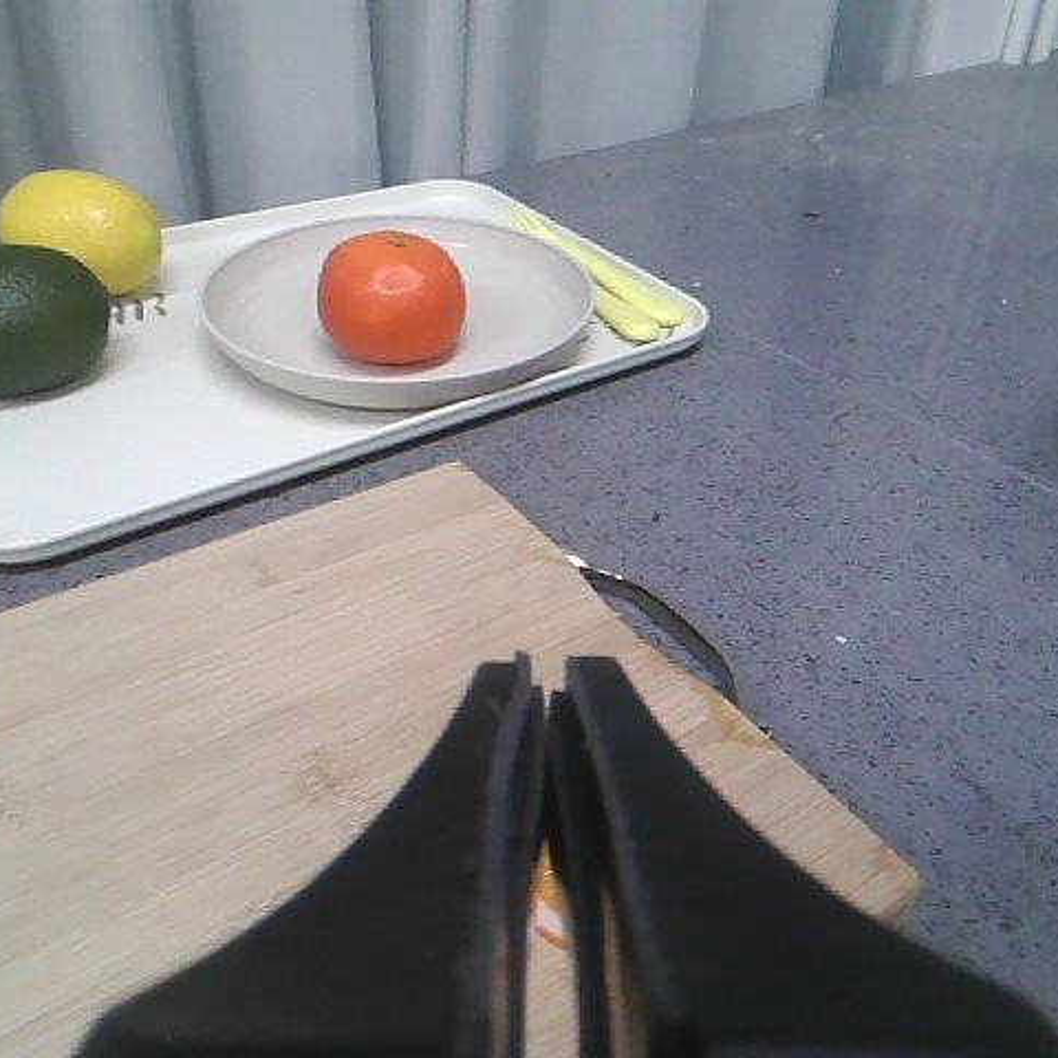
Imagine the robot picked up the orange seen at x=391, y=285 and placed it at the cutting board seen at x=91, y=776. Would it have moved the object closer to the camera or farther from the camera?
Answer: closer
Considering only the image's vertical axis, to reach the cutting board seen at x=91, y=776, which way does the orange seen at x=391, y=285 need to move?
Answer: down
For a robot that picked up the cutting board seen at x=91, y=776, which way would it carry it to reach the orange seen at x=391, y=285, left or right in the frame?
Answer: right
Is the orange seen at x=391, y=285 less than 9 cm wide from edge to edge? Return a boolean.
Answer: true
